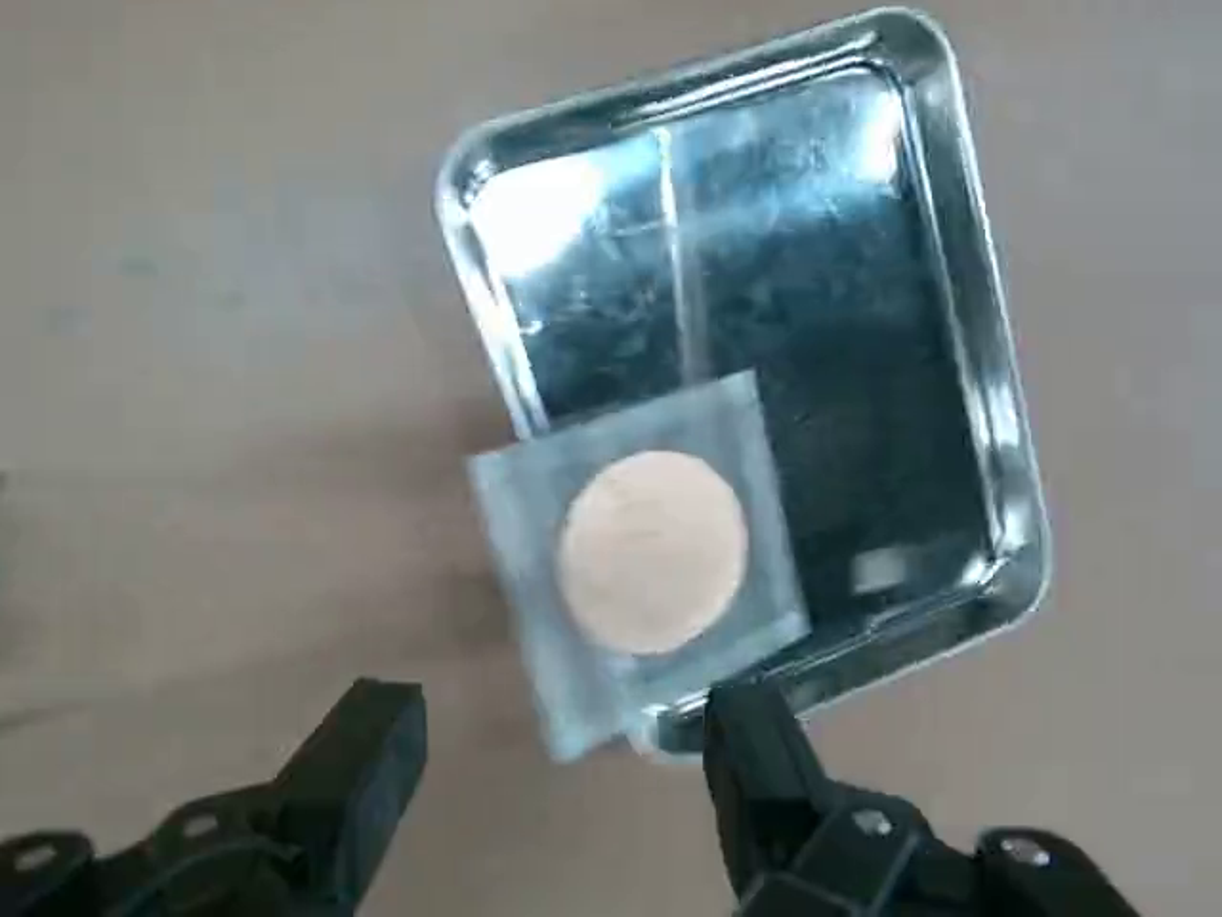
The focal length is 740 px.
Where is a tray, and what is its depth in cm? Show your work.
Pixel: (955, 342)
Endpoints: (676, 70), (856, 686)
Size in the image = sqrt((856 - 676)**2 + (686 - 70)**2) = 642 px
Actual size ~ 27.2 cm
Depth = focal length * actual size / size in the image = 740 * 27.2 / 642 = 31.4 cm
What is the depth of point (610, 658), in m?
0.301
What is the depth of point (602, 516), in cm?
29.0
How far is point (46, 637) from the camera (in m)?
0.277
